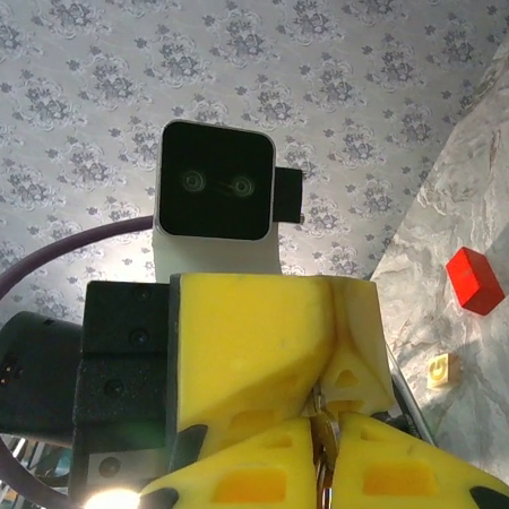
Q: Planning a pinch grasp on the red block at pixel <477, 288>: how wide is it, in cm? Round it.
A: Roughly 4 cm.
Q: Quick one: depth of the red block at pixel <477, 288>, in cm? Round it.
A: Roughly 39 cm.
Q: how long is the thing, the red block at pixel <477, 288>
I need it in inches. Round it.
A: Roughly 3 in.
